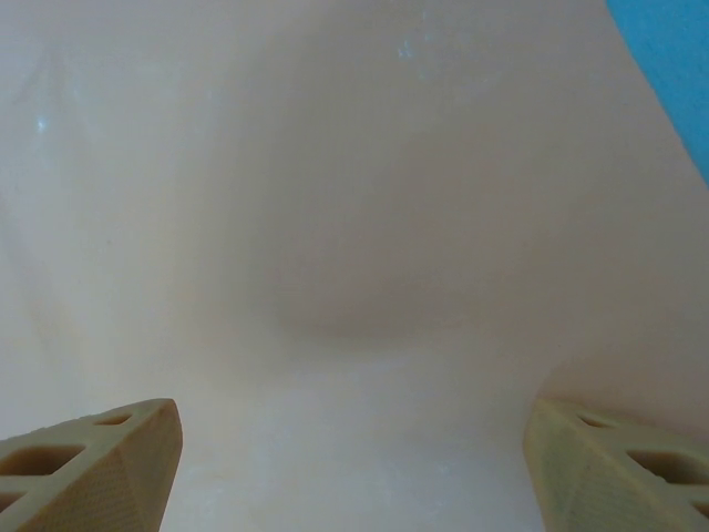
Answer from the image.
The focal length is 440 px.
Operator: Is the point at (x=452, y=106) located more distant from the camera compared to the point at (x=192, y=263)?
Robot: No
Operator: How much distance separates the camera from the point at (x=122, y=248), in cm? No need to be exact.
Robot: 14 cm
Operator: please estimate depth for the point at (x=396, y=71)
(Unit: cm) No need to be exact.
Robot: 10 cm
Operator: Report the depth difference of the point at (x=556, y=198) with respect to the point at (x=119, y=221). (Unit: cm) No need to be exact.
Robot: -6 cm
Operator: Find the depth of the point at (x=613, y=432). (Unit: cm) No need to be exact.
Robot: 8 cm
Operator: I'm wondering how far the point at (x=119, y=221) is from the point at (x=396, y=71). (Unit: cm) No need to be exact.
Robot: 10 cm
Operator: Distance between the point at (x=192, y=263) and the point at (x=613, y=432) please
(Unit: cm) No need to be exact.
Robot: 11 cm
